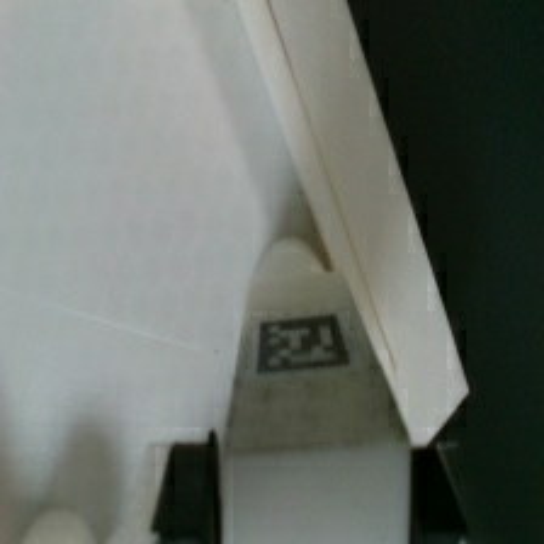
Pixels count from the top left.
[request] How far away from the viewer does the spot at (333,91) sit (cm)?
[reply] 12.3
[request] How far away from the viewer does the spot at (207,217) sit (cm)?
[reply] 15.3
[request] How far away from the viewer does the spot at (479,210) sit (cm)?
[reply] 16.1
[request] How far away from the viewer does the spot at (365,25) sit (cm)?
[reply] 14.8
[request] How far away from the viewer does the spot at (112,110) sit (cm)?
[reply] 14.5
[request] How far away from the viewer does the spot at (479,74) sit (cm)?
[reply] 15.4
